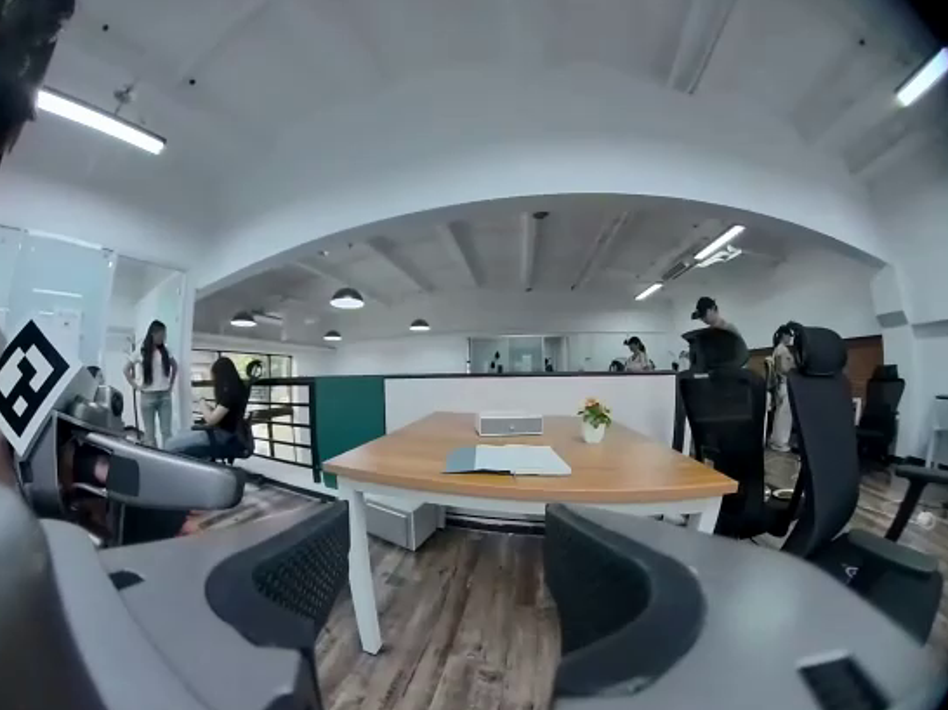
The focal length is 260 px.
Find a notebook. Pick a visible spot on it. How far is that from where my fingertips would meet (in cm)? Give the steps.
Where the fingertips would meet: at (421, 497), depth ≈ 10.7 cm
Notebook: at (507, 462), depth ≈ 63.6 cm
Ahead = object depth - fingertip depth = 63.6 - 10.7 = 52.9 cm
Right of the fingertips ≈ 18.4 cm
Down from the fingertips ≈ 17.2 cm
Straight-line distance = sqrt(ahead^2 + right^2 + down^2) = sqrt(52.9^2 + 18.4^2 + 17.2^2) = 58.6 cm
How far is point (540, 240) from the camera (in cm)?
432.6
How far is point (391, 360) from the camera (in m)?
6.722
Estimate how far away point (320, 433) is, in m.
2.005
